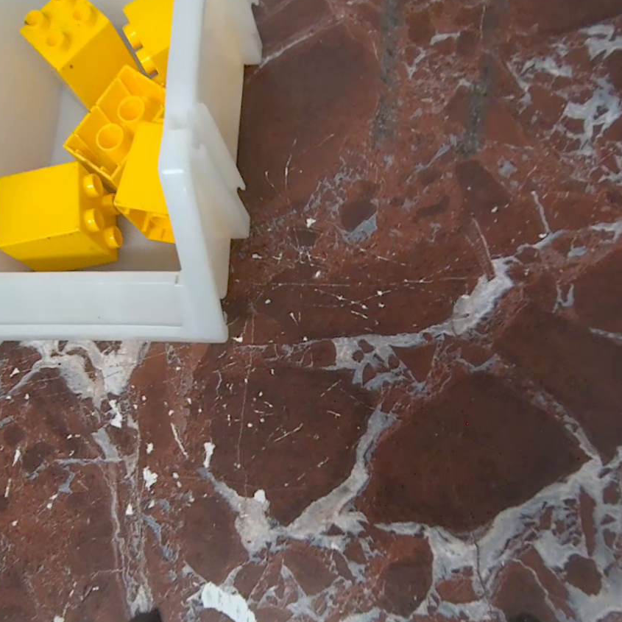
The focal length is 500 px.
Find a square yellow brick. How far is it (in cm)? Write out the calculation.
Pixel: (68, 29)
Edge pixels: (52, 65), (107, 17)
Apparent span = √((107 − 52)² + (65 − 17)²) = 73 px
True span ≈ 3.2 cm
Depth = focal length × true span ÷ apparent span = 500 × 3.2 ÷ 73 = 21.9 cm
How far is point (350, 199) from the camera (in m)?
0.24
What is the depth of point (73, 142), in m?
0.23
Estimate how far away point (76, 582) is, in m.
0.21
